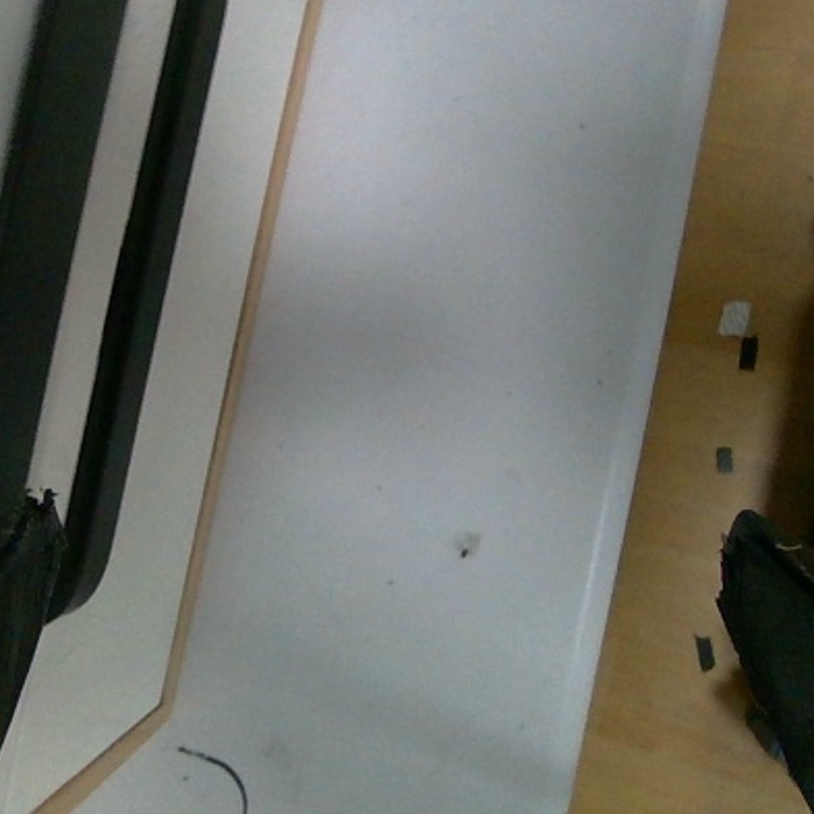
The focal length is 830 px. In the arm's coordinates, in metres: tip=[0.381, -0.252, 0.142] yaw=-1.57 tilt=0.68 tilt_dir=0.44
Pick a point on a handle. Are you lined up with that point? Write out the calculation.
Handle: pixel (148, 235)
Spot straight below the gripper: (510, 434)
Error right in the picture ≈ -0.065 m
Error up in the picture ≈ 0.047 m
Picture right, in the arm's axes = (cos(yaw), sin(yaw)) = (cos(-1.57), sin(-1.57)) = (0.001, -1.000)
Picture up, in the arm's axes = (-sin(yaw), cos(yaw)) = (1.000, 0.001)
Move = error right × picture right + error up × picture up = -0.065 × (0.001, -1.000) + 0.047 × (1.000, 0.001) = (0.047, 0.065) m
New position = tip + move = (0.381, -0.252) + (0.047, 0.065) = (0.428, -0.187) m
Length of the move = √(0.047² + 0.065²) = 0.080 m
Lined up (within 0.02 m)? 0.080 ≥ 0.02, so no
